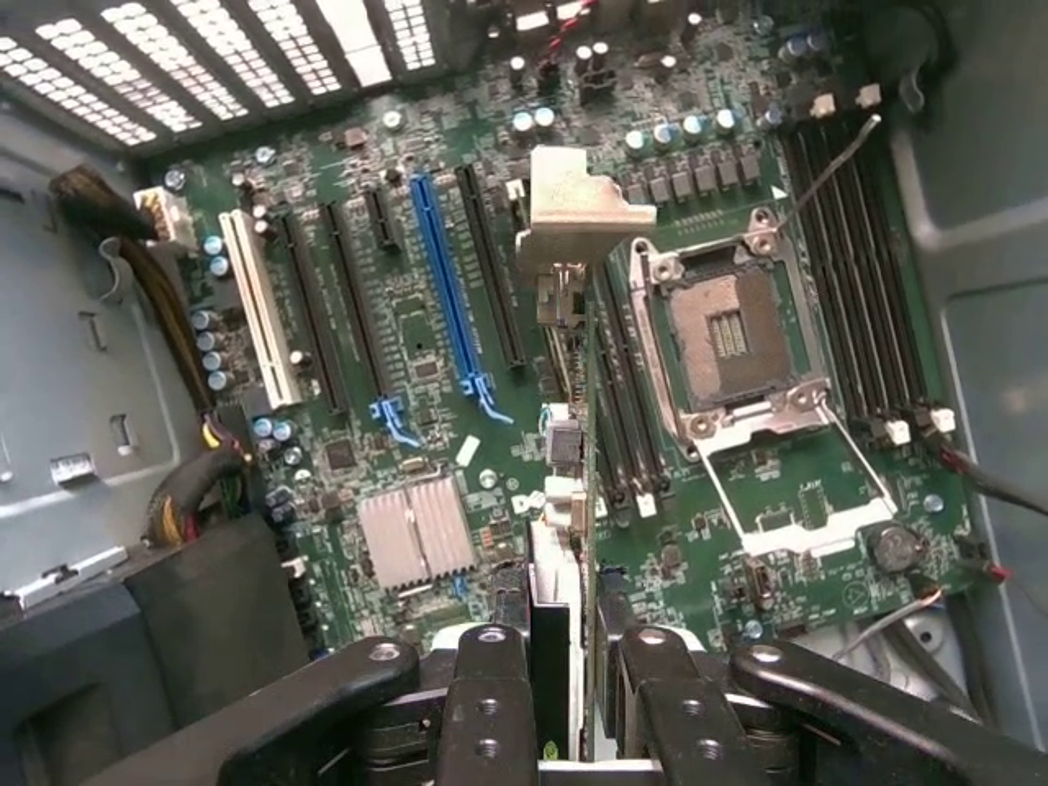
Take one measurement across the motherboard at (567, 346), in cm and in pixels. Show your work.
Actual span ≈ 30.6 cm
Edge pixels: (251, 421), (911, 266)
Span in the image = √((911 - 251)² + (421 - 266)²) = 678 px
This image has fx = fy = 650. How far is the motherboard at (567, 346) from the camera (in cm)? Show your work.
Distance from the camera = focal length × actual span / span in the image = 650 × 30.6 / 678 = 29.3 cm
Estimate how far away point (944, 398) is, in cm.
29.1
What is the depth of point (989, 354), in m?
0.26
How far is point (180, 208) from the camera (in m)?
0.28
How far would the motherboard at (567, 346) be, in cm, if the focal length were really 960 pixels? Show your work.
Distance from the camera = focal length × actual span / span in the image = 960 × 30.6 / 678 = 43.3 cm
